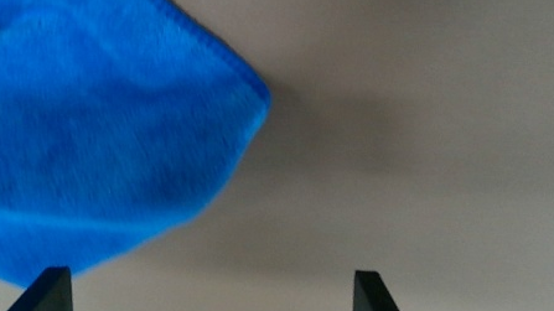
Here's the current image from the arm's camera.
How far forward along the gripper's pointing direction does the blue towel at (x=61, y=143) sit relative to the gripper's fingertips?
5.3 centimetres

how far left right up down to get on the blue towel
left 7.1 centimetres, up 3.8 centimetres

